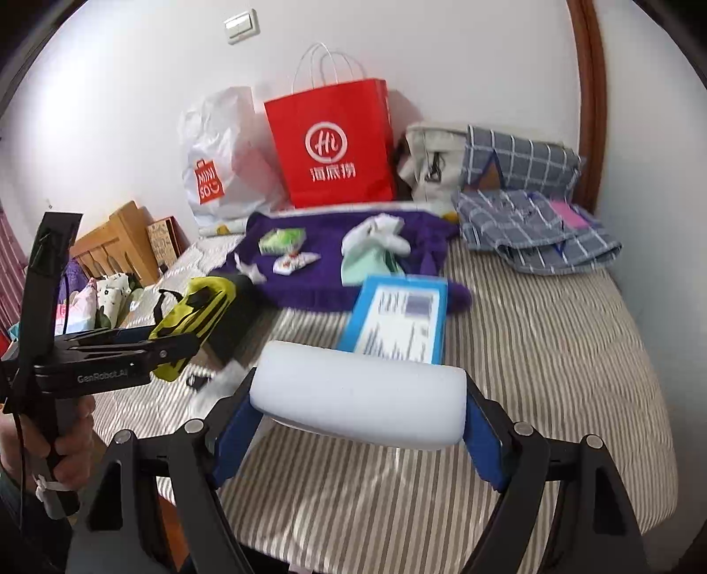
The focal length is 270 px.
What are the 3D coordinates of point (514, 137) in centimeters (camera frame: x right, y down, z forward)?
(27.4, -28.8, 36.0)

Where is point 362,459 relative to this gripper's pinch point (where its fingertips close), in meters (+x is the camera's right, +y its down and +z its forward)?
(0.002, 0.104, 0.081)

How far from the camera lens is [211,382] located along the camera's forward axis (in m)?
0.284

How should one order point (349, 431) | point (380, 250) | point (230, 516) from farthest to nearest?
point (380, 250)
point (230, 516)
point (349, 431)

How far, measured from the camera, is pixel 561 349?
0.826 feet

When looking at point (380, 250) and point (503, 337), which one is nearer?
point (503, 337)

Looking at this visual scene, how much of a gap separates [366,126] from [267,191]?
266 millimetres

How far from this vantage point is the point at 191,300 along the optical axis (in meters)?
0.200

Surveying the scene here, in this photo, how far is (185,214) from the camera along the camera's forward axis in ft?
2.551

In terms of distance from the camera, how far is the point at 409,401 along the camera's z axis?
84 mm

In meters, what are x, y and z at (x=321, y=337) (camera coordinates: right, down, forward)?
(-0.046, 0.044, 0.322)

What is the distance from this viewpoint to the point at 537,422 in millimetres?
201

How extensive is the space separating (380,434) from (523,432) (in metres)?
0.047

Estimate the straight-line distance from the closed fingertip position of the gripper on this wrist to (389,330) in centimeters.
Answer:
11.0

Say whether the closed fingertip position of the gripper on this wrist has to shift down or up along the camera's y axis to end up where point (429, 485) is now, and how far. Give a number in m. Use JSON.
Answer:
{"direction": "down", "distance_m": 0.118}

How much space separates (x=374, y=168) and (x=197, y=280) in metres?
0.406

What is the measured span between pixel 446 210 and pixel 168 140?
33.24 inches

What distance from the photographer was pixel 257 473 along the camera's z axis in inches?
8.10

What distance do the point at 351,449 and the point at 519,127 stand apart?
2.273 feet

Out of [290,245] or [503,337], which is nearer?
[503,337]

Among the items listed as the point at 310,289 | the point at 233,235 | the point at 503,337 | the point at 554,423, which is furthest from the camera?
the point at 233,235

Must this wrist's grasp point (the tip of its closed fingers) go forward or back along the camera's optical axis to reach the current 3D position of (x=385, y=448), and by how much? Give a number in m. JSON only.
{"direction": "forward", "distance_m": 0.086}

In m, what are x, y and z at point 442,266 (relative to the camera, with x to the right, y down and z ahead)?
(0.122, -0.050, 0.388)

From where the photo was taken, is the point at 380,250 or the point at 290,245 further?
the point at 290,245

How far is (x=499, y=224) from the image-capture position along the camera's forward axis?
343 millimetres

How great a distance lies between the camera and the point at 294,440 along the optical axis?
230 mm

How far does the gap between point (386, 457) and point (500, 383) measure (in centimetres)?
13.4
